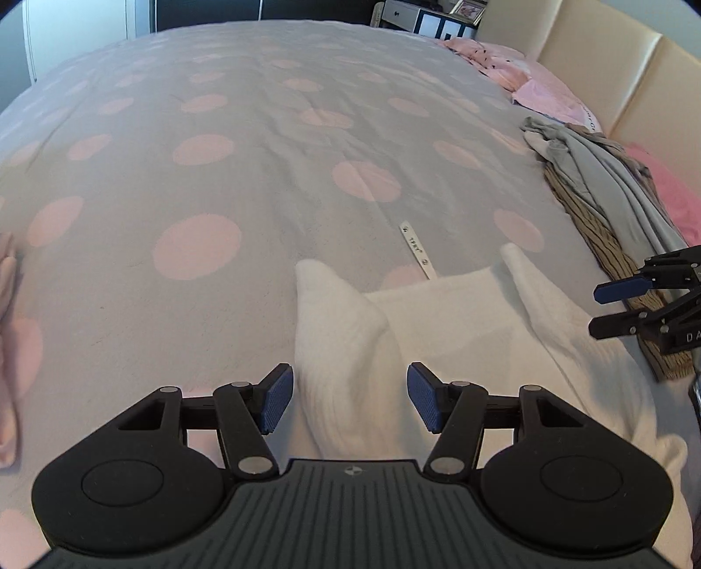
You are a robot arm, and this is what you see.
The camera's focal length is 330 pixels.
Report the depth value at the surface at 122,164. Answer in meters. No need to be exact. Digits only.
Answer:
0.28
Compute the depth of the white crinkled garment near 473,333 in camera coordinates. Answer in meters. No need to be exact. Digits only.
Answer:
0.24
Which of the two, the small white tag near 416,249 or the surface at 220,338, is further from the camera?
Answer:
small white tag near 416,249
How much more remote from the camera is the surface at 187,141 than the surface at 384,283 in meters? No need to be exact. Digits only.
Answer:
0.07
